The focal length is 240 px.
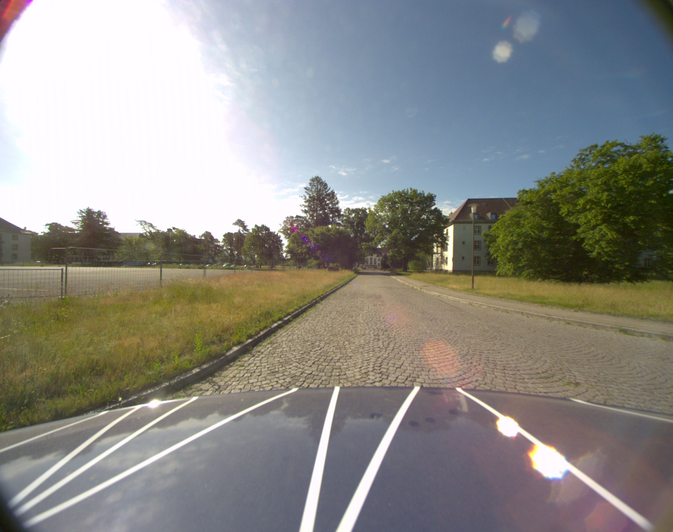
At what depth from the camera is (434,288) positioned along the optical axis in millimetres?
18577

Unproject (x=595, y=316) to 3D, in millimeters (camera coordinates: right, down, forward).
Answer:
(8530, 1574, 7817)

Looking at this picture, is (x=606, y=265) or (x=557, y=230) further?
(x=557, y=230)

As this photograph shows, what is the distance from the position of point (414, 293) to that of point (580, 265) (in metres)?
17.2

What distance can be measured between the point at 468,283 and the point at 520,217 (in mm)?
9226

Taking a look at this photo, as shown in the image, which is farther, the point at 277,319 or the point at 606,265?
the point at 606,265

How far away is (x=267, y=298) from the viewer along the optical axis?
8.99 metres

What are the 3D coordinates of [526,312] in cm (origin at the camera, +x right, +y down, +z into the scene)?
(716, 165, 898)

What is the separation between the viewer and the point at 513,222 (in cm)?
2217

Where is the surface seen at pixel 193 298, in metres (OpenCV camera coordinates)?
(-5.14, 1.05, 8.40)

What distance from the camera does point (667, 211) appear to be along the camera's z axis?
51.6 ft

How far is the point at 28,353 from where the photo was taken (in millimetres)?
3620

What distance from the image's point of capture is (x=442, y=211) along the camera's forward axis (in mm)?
46466

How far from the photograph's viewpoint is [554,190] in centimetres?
2087

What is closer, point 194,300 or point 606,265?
point 194,300

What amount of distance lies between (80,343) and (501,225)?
96.3ft

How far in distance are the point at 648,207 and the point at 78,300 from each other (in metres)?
28.8

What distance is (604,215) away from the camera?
56.6 ft

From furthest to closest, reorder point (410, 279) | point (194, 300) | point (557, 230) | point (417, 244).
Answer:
point (417, 244) > point (410, 279) > point (557, 230) > point (194, 300)

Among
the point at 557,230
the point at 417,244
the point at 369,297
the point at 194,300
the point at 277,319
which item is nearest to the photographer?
the point at 277,319

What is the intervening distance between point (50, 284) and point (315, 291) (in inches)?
680

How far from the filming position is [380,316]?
802 centimetres

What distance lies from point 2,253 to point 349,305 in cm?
12906
